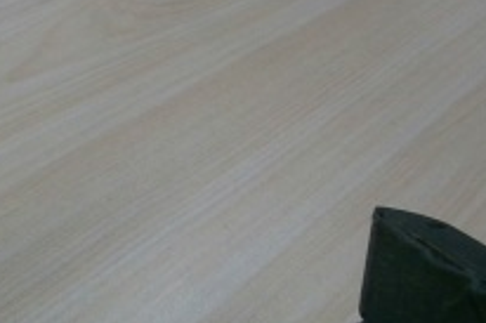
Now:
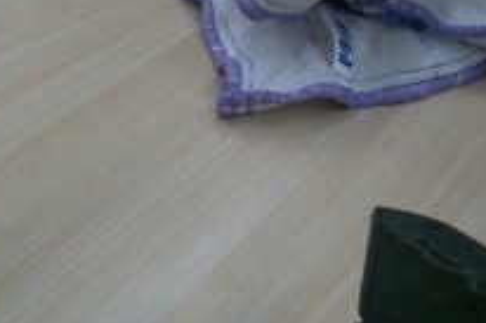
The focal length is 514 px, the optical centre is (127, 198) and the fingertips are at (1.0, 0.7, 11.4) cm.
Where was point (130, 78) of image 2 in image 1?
[170, 103]
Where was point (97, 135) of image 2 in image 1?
[138, 153]
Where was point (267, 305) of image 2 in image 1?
[292, 321]
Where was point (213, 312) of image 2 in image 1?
out of view
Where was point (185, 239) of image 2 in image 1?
[217, 254]
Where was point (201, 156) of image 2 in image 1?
[235, 180]
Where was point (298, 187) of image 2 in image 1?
[324, 215]
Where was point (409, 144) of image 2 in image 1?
[429, 184]
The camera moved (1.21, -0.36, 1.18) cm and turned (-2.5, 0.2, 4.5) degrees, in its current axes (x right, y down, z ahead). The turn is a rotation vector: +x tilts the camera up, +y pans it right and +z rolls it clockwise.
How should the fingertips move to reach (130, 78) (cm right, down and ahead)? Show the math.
In image 1: (170, 103)
Lens distortion: small
Without the rotation = (170, 103) rotated by (2.5, -0.2, -4.5) degrees = (160, 77)
Disparity in x = 160 − 130 = 30 px
Pixels from centre = 160 − 127 = 33 px
Depth = (focal length × move right − pixels from centre × move ahead) ÷ disparity = (514 × 1.21 − 33 × 1.18) ÷ 30 = (621.94 − 38.94) ÷ 30 = 583 ÷ 30 = 19.4 cm
Right of the camera = (x − centre x) × depth ÷ focal length = (130 − 127) × 19.4 ÷ 514 = 0.1 cm
Down from the camera = (y − centre y) × depth ÷ focal length = (78 − 198) × 19.4 ÷ 514 = -4.5 cm
Offset = (right, down, depth) − fingertips = (0.1, -4.5, 19.4) − (1.0, 0.7, 11.4) = (-0.9, -5.2, 8.0) cm
Between the fingers? no
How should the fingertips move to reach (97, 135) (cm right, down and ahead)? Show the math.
In image 1: (138, 153)
Lens distortion: small
Without the rotation = (138, 153) rotated by (2.5, -0.2, -4.5) degrees = (132, 130)
Disparity in x = 132 − 97 = 35 px
Pixels from centre = 132 − 127 = 5 px
Depth = (focal length × move right − pixels from centre × move ahead) ÷ disparity = (514 × 1.21 − 5 × 1.18) ÷ 35 = (621.94 − 5.9) ÷ 35 = 616.04 ÷ 35 = 17.6 cm
Right of the camera = (x − centre x) × depth ÷ focal length = (97 − 127) × 17.6 ÷ 514 = -1.0 cm
Down from the camera = (y − centre y) × depth ÷ focal length = (135 − 198) × 17.6 ÷ 514 = -2.2 cm
Offset = (right, down, depth) − fingertips = (-1.0, -2.2, 17.6) − (1.0, 0.7, 11.4) = (-2.0, -2.9, 6.2) cm
Between the fingers? no
